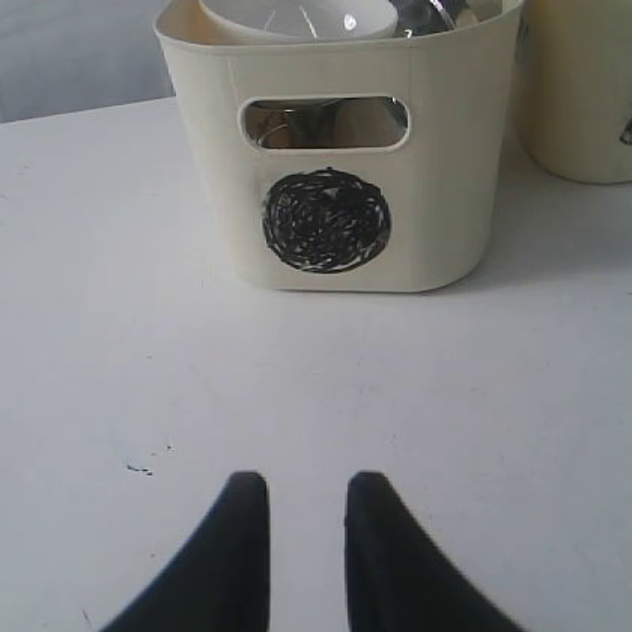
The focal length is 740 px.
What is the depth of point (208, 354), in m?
0.398
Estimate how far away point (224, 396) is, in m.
0.369
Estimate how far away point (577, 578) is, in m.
0.270
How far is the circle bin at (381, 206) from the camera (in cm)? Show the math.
Physical size ≈ 15.6 cm
Edge pixels: (191, 145), (500, 145)
Apparent size = 500 - 191 = 309 px
Depth = focal length * physical size / apparent size = 740 * 15.6 / 309 = 37.4 cm
